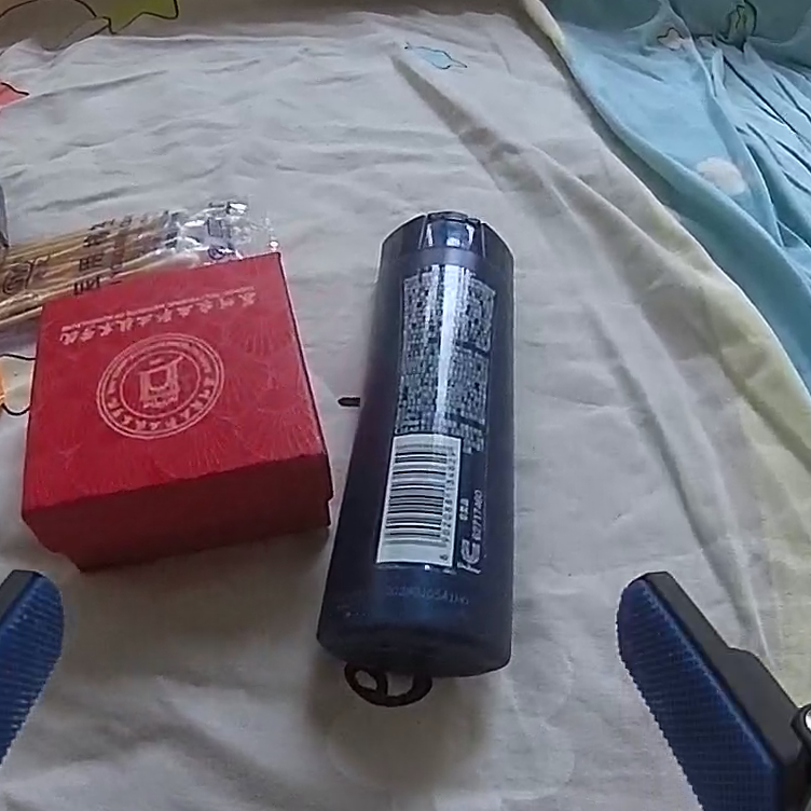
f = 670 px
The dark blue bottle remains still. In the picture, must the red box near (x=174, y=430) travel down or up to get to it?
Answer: down
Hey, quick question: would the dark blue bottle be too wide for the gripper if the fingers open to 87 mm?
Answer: Nope
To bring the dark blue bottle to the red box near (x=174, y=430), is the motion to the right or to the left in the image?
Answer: left
